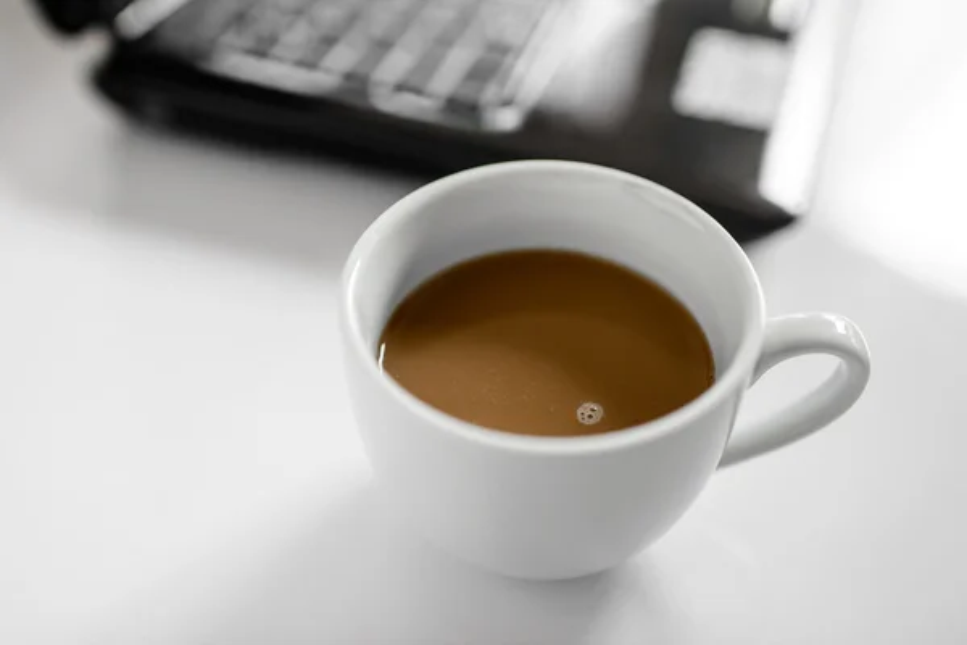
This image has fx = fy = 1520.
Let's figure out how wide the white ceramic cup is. Approximately 86 mm.
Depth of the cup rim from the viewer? Approximately 291 mm.
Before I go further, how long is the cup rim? Approximately 83 mm.
